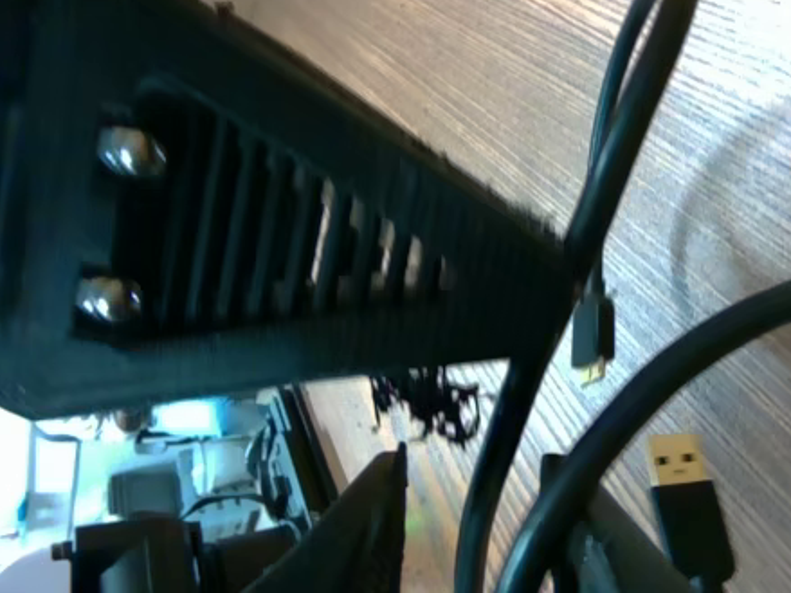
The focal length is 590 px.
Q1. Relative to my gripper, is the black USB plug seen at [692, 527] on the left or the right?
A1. Right, that's it.

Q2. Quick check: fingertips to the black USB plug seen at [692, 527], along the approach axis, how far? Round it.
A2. 2 centimeters forward.

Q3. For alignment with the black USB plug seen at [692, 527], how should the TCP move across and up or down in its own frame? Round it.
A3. Go 5 centimeters right and 4 centimeters down.

